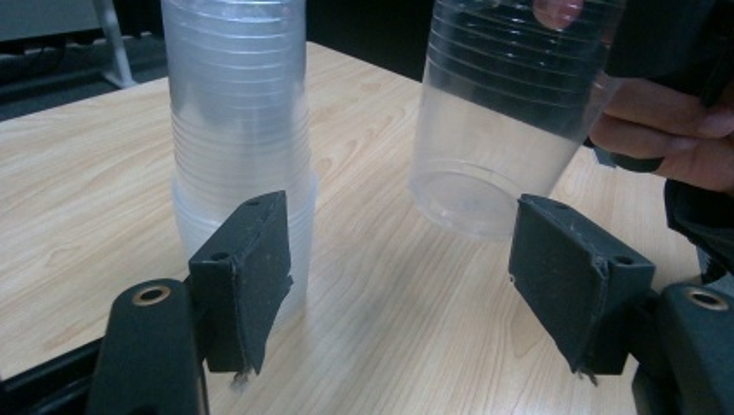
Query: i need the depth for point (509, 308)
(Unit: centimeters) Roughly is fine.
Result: 27 cm
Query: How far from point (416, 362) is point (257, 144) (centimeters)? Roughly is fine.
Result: 16 cm
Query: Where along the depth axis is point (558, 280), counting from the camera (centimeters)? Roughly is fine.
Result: 8 cm
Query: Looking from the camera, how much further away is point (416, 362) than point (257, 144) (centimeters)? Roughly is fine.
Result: 8 cm
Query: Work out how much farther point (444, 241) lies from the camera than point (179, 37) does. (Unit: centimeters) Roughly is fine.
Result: 18 cm
